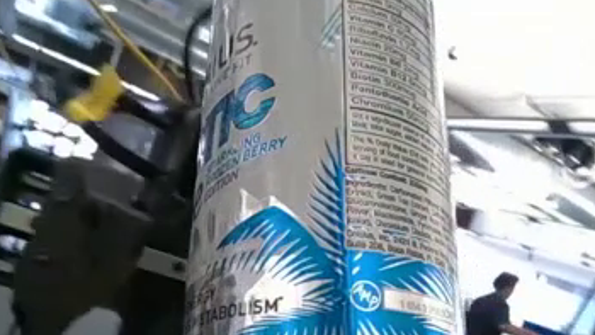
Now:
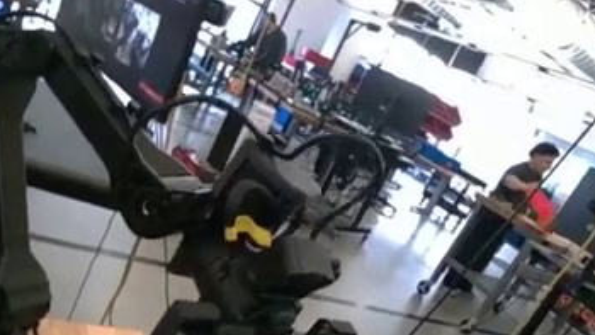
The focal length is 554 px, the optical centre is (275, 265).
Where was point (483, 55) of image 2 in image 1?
[472, 211]
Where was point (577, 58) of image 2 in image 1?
[564, 207]
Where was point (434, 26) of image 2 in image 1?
hidden
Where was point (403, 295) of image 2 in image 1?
out of view
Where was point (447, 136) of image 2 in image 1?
hidden
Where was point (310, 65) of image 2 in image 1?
hidden
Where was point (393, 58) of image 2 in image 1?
hidden
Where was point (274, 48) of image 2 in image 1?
hidden
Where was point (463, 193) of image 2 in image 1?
out of view
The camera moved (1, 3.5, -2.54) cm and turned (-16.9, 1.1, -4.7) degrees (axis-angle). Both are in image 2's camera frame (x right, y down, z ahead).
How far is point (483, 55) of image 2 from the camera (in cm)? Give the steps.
Match in image 1: (472, 211)
Lens distortion: small
Corrected for the turn = (472, 211) rotated by (16.9, -1.1, 4.7) degrees = (485, 55)
Shift in x = 485 - 483 = 2 px, too small to triangulate
Depth by eye ~ 492.5 cm
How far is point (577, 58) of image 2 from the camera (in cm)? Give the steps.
Match in image 1: (564, 207)
Lens distortion: small
Corrected for the turn = (564, 207) rotated by (16.9, -1.1, 4.7) degrees = (582, 59)
Shift in x = 582 - 577 = 5 px, too small to triangulate
Depth by eye ~ 466.0 cm
